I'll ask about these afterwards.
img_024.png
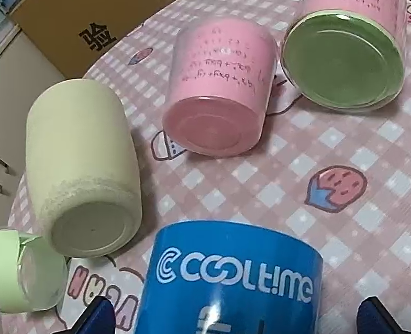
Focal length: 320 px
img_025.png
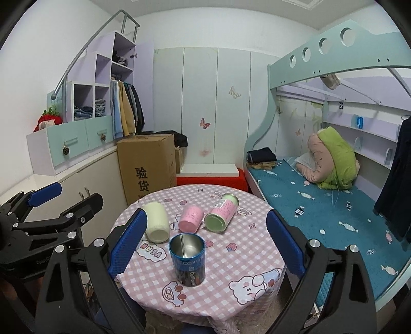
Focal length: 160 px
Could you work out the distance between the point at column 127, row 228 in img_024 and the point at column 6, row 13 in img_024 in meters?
1.25
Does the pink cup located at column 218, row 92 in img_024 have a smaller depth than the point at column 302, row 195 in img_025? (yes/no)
Yes.
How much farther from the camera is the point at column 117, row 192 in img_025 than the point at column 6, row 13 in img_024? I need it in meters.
0.27
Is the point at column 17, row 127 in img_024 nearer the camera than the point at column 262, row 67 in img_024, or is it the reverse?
point at column 262, row 67 in img_024
